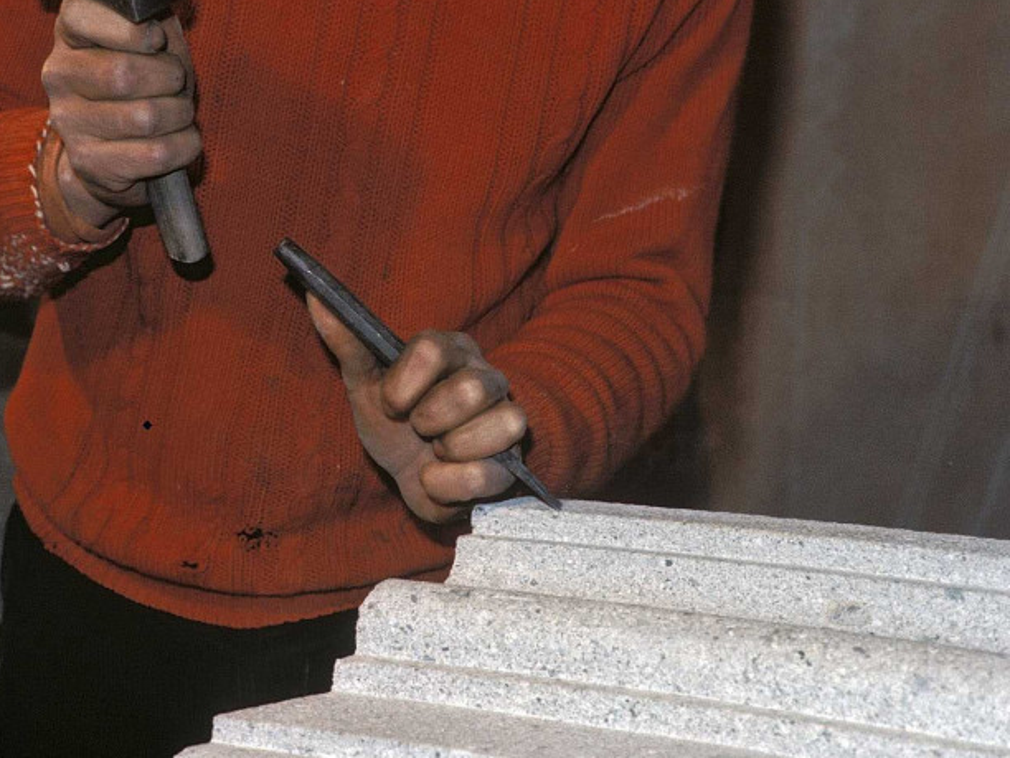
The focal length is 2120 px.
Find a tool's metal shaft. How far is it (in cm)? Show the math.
Location: (382, 339)
Endpoints: (279, 246), (560, 507)
Apparent size = sqrt((560 - 279)**2 + (507 - 246)**2) = 384 px
Actual size ~ 20.4 cm
Depth = focal length * actual size / apparent size = 2120 * 20.4 / 384 = 112.6 cm
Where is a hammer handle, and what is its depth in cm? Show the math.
Location: (177, 217)
Endpoints: (164, 175), (192, 261)
Apparent size = sqrt((192 - 164)**2 + (261 - 175)**2) = 90 px
Actual size ~ 4.8 cm
Depth = focal length * actual size / apparent size = 2120 * 4.8 / 90 = 113.1 cm
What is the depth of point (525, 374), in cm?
128.1
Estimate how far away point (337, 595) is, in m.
1.33
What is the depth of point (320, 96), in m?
1.26
